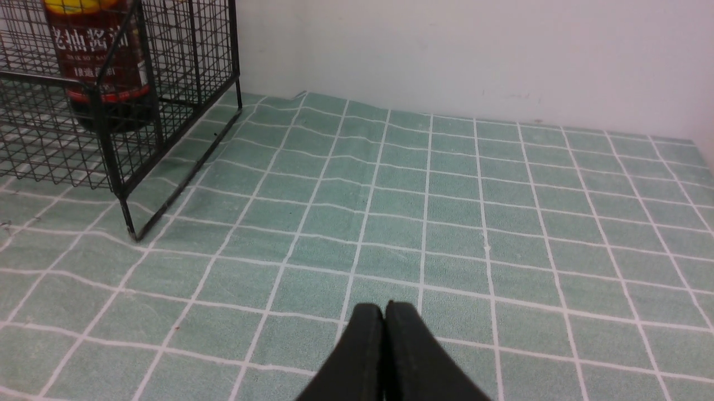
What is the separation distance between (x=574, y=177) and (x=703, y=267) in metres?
0.130

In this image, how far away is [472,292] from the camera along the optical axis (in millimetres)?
345

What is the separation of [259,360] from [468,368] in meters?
0.120

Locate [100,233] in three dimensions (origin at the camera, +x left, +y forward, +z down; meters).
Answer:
(0.182, 0.359, 0.020)

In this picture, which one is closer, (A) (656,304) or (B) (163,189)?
(A) (656,304)

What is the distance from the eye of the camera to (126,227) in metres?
0.367

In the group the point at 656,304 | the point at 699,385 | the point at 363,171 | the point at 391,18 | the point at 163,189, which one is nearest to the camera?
the point at 699,385

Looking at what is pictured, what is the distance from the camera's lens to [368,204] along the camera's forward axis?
415 mm

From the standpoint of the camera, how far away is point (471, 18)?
504mm

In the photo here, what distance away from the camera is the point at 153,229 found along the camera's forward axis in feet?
1.203

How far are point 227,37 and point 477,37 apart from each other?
0.822ft

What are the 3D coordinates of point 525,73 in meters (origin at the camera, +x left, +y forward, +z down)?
(-0.177, 0.535, -0.139)

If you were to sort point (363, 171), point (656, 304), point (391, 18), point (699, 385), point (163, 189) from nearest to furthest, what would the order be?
point (699, 385) → point (656, 304) → point (163, 189) → point (363, 171) → point (391, 18)

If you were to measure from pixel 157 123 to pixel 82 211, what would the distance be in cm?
8.5

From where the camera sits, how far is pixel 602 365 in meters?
0.089

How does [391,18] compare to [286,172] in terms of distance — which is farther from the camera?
[391,18]

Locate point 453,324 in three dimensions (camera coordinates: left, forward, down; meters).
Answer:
(-0.061, 0.320, 0.076)

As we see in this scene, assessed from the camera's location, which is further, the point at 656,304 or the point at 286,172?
the point at 286,172

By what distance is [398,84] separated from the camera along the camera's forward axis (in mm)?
556

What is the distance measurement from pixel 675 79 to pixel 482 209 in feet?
0.911

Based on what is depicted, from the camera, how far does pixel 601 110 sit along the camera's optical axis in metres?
0.551

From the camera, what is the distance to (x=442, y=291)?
343 mm

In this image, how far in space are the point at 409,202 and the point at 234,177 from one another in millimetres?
150
